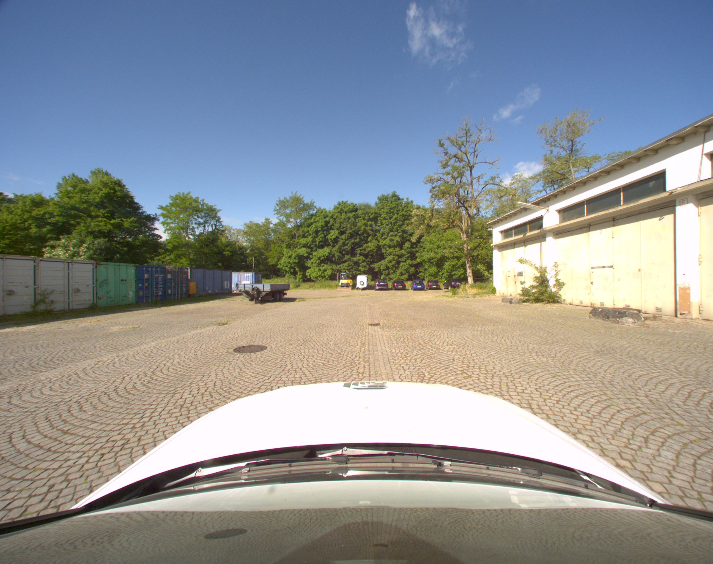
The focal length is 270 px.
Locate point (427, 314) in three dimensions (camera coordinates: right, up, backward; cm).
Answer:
(294, -147, -1186)

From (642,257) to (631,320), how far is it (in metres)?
3.64

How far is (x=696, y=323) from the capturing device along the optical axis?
24.6ft

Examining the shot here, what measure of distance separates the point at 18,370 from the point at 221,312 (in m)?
9.33

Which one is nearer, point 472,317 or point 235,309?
point 472,317

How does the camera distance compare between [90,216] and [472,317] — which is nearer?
[472,317]

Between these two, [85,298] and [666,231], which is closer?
[666,231]

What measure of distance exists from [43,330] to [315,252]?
44.1 meters

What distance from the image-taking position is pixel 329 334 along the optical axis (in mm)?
7945

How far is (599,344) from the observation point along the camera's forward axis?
5.69 meters

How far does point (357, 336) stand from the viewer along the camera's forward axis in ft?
25.1

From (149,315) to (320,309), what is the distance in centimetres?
815

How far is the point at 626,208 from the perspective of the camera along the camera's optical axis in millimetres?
9964

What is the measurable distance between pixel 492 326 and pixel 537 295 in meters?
7.64

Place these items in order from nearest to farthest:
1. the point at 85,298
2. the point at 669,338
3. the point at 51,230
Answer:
1. the point at 669,338
2. the point at 85,298
3. the point at 51,230

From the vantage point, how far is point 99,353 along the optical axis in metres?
6.15

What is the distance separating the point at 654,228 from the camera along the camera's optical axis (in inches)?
360

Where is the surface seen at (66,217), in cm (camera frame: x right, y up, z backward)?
(-3356, 699, -3034)

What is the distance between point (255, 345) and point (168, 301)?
16.6m

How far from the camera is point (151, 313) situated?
44.6 ft

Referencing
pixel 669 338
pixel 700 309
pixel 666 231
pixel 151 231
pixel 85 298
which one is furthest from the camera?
pixel 151 231

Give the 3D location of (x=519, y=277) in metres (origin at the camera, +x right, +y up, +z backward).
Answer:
(10.28, 0.20, -17.35)

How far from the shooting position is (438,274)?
154 feet
